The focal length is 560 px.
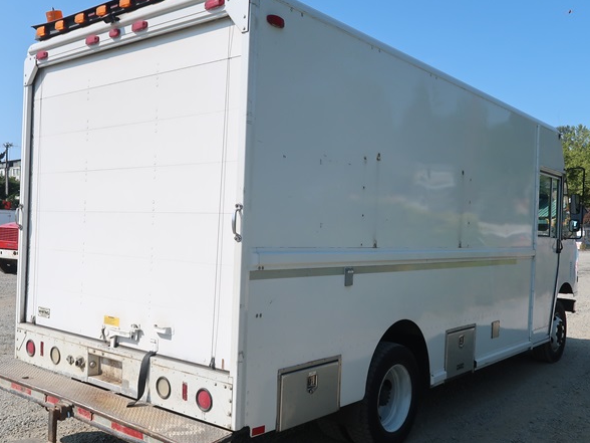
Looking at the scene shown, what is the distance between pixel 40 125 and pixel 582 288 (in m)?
17.1

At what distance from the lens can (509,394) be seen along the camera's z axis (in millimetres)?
6580

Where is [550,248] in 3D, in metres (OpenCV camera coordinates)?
(3.33, 0.36, 7.59)

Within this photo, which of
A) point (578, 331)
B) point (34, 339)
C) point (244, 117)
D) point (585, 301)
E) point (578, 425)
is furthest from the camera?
point (585, 301)

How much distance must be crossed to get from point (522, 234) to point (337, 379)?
150 inches

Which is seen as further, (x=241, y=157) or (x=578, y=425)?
(x=578, y=425)

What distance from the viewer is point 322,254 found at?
375 centimetres

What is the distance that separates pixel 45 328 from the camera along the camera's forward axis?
4.53 m

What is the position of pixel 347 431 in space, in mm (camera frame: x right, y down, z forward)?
(405, 1626, 4395)

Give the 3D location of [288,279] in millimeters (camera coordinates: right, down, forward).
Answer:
(-43, 364, 3532)

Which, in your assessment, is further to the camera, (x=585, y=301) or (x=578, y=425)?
(x=585, y=301)

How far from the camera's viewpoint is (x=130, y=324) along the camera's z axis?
391 centimetres

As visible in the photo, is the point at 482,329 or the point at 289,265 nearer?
the point at 289,265

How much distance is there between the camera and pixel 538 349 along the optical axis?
321 inches

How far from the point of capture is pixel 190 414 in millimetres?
3440

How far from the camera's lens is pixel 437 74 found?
5061 millimetres

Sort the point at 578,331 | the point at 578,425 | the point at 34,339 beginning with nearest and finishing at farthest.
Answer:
the point at 34,339 → the point at 578,425 → the point at 578,331

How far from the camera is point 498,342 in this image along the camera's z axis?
631 cm

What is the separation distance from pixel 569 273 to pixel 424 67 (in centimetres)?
490

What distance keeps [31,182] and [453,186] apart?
12.5 ft

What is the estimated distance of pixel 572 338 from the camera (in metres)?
10.4

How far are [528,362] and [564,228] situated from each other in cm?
197

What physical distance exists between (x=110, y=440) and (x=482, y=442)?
126 inches
